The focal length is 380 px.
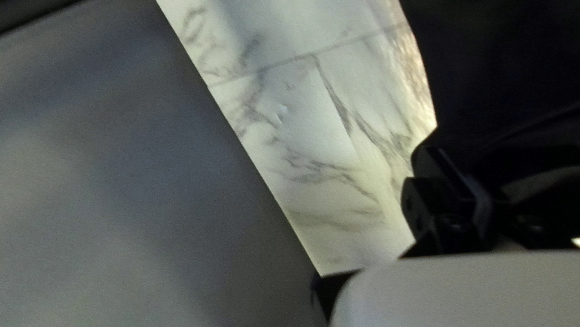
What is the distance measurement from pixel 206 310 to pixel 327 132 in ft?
0.833

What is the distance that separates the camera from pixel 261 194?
0.482 m

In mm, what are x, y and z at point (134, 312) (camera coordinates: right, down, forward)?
(-159, 153, 380)

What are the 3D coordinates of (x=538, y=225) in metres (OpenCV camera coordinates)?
(0.072, 0.018, 0.109)

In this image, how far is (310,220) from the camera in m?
0.462

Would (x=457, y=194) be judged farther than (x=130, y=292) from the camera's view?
No

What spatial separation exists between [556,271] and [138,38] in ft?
1.326

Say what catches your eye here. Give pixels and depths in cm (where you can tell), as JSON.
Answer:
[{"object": "grey curtain", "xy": [124, 188], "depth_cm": 37.6}, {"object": "dark cloth", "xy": [528, 62]}]

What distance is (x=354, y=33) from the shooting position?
272 mm

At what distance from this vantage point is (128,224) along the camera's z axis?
378 mm

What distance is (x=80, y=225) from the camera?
1.147 ft

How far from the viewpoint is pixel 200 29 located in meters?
0.366

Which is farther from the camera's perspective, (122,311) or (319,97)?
(122,311)

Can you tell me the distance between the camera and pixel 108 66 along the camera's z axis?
0.368 m

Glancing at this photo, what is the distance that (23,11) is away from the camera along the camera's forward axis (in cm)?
32.2

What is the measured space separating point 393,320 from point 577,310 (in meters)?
0.032

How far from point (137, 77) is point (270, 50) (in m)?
0.150

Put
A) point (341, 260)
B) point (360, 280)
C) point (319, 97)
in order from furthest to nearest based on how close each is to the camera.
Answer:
point (341, 260) > point (319, 97) > point (360, 280)
